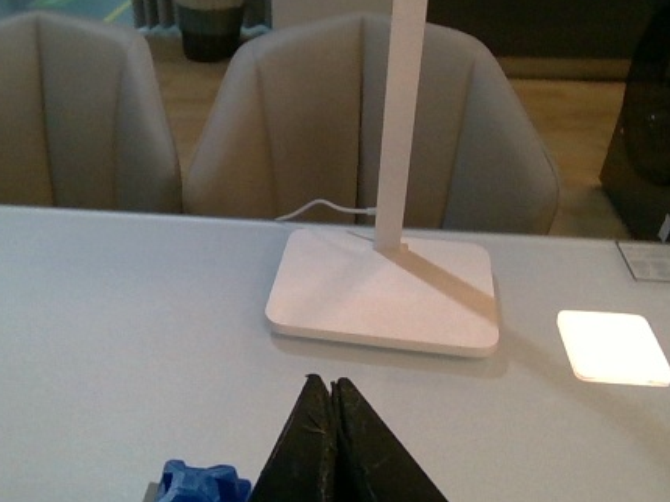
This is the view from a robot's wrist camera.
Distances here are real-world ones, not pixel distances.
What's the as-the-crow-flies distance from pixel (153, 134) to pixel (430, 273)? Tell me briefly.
Just about 44.5 cm.
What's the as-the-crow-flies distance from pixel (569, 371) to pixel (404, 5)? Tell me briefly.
Just about 34.4 cm.
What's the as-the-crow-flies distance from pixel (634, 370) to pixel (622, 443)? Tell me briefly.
Just about 8.7 cm.
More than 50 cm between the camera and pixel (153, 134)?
Yep
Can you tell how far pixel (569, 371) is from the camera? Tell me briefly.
Estimated at 56.4 cm.
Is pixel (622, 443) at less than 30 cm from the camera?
Nope
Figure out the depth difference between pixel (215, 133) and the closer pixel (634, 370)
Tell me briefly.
About 22.1 cm.
